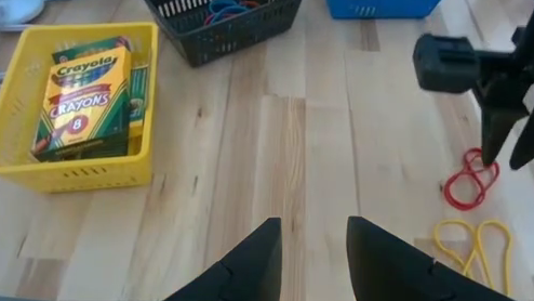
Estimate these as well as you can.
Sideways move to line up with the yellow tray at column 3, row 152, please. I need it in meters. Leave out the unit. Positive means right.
-0.218
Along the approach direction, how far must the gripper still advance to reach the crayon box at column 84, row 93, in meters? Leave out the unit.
0.193
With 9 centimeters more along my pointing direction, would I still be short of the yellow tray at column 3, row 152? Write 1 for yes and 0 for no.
1
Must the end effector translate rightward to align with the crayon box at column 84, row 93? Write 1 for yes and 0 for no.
0
